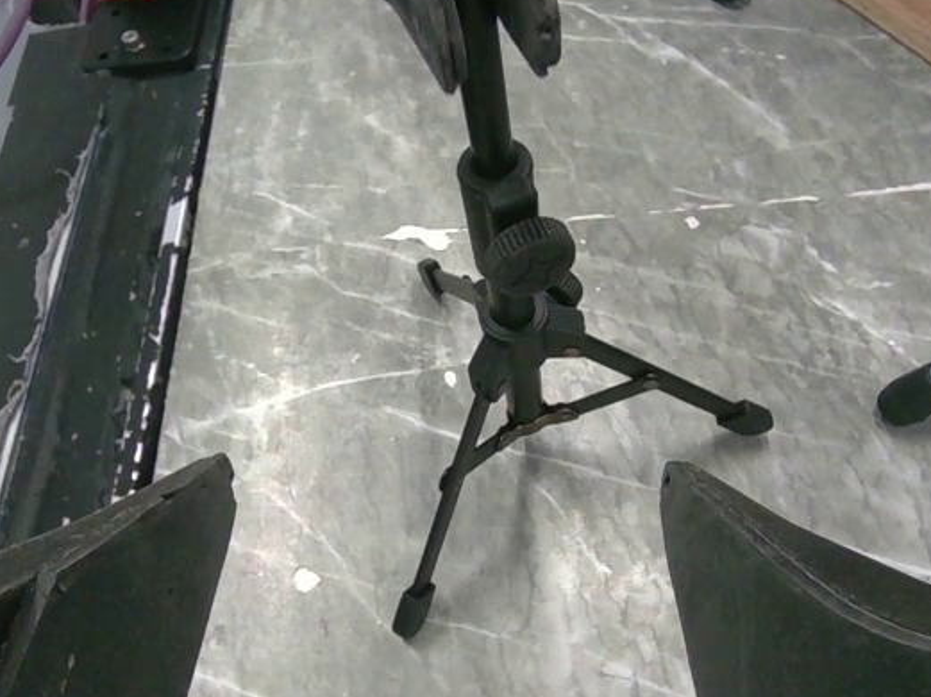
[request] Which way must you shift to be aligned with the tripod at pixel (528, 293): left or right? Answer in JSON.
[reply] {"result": "right"}
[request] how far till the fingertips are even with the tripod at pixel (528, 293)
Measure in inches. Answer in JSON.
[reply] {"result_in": 2.6}
